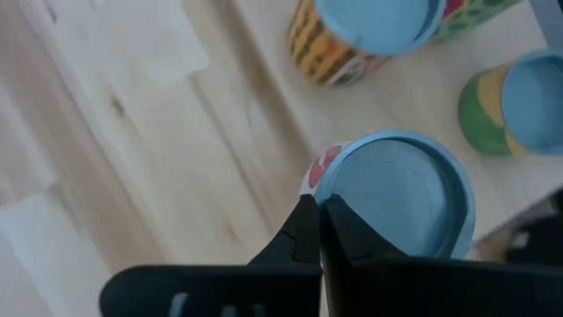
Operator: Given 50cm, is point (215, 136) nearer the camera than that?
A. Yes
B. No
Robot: A
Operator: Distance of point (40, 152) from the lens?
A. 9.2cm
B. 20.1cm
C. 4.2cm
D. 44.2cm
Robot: B
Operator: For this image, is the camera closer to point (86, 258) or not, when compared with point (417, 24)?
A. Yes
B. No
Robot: B
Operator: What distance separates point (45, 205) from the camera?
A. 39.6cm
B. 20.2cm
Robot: B
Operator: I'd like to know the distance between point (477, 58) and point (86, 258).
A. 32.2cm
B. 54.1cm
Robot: A
